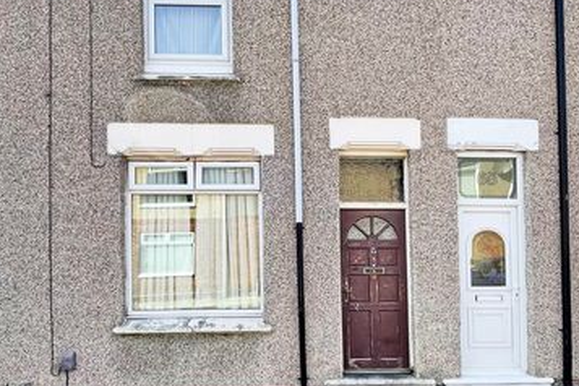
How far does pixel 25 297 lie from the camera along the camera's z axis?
5883 millimetres

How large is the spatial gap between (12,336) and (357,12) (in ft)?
17.4

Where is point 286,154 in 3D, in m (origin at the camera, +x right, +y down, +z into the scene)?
(-0.03, -0.44, 5.92)

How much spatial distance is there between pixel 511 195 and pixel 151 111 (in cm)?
434

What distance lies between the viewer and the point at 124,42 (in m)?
5.93

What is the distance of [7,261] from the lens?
5883 mm

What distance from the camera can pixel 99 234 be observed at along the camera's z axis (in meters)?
5.90

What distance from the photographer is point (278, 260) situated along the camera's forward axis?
5934 millimetres

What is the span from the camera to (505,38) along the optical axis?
596cm

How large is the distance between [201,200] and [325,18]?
256 cm

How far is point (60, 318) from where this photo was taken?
5.88 m

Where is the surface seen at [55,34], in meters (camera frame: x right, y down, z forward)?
(-2.65, -1.80, 5.91)

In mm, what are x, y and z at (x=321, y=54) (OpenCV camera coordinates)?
(379, -1610, 5920)

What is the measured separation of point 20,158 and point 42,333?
195 centimetres

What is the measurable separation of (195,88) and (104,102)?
1034mm

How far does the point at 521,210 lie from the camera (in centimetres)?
606

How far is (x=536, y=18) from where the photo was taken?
597cm

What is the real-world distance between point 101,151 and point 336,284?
305cm
